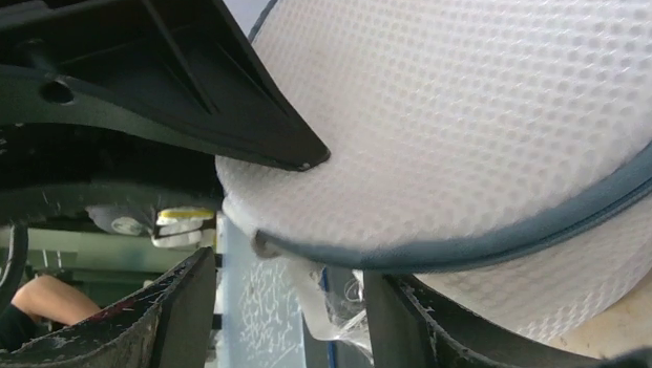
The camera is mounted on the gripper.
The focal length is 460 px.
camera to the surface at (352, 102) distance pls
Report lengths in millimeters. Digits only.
154
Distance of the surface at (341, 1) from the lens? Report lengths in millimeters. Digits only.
173
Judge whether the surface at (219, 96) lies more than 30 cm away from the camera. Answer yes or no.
no
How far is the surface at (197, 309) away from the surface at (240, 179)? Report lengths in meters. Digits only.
0.047
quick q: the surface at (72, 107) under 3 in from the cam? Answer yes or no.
no
